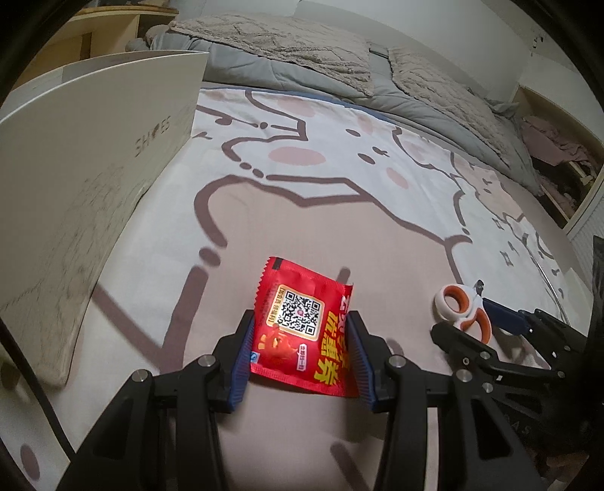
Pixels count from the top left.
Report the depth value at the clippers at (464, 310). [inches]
5.1 inches.
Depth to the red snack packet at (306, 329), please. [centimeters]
10.0 centimeters.
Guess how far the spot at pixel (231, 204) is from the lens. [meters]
0.162 meters.
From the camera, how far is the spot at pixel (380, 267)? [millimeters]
153 millimeters.
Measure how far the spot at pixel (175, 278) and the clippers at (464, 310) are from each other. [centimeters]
18.7 centimeters.
